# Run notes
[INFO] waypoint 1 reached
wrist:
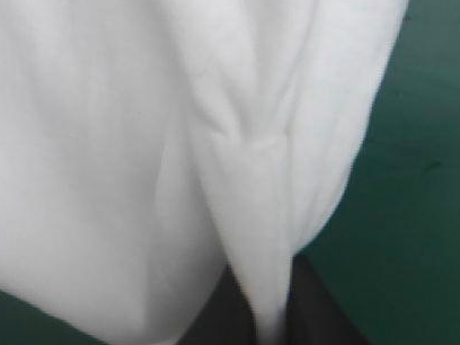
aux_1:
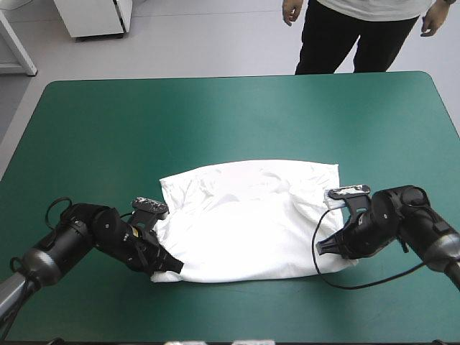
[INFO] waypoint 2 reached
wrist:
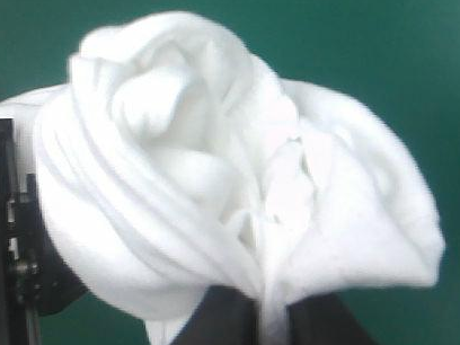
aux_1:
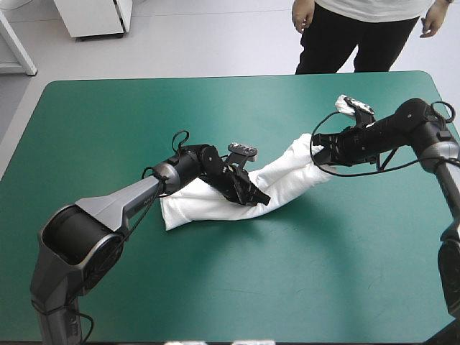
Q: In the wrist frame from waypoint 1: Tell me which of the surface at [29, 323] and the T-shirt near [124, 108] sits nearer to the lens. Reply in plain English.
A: The T-shirt near [124, 108] is closer to the camera.
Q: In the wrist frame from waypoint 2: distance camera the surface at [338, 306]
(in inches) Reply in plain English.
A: Depth: 3.7 in.
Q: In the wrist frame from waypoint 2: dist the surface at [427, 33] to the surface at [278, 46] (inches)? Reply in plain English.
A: Estimated: 2.7 in.
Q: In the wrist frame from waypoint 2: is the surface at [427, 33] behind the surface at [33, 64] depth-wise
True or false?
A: false
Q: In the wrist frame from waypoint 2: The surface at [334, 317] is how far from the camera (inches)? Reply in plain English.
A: It's about 3.6 in away.
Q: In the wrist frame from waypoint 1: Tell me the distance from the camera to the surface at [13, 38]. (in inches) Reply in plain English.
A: The depth is 6.1 in.
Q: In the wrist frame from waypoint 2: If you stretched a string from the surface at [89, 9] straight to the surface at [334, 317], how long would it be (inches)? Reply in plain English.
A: Looks like 11.1 in.
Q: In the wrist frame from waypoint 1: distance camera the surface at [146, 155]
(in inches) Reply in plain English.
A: It's about 6.0 in away.
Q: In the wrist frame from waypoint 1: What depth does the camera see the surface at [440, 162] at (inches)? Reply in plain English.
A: 6.1 in.
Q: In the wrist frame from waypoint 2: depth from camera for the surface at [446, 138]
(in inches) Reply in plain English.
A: I'd say 8.3 in.
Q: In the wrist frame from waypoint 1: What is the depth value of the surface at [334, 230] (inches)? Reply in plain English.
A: The camera is 6.5 in from the surface at [334, 230].
